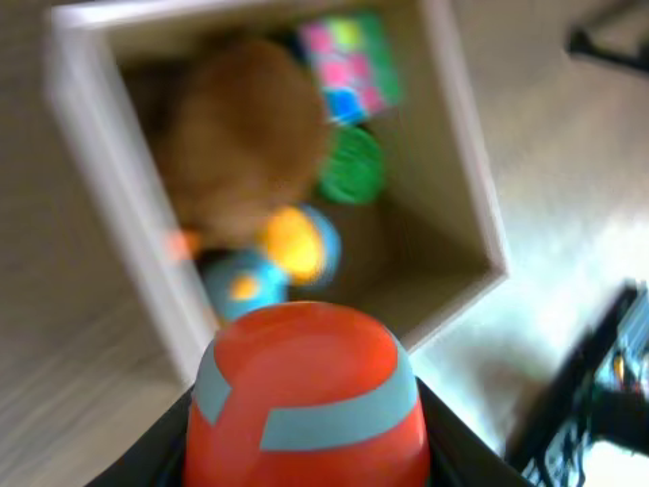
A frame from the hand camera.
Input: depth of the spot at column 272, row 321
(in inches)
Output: 3 inches.
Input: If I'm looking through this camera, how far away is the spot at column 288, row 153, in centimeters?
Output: 22 centimeters.
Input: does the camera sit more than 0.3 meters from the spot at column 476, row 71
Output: Yes.
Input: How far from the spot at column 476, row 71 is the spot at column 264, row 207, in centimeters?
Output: 29 centimeters.
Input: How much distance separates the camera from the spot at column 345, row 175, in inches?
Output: 12 inches.
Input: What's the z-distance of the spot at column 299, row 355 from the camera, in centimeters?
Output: 7 centimeters.
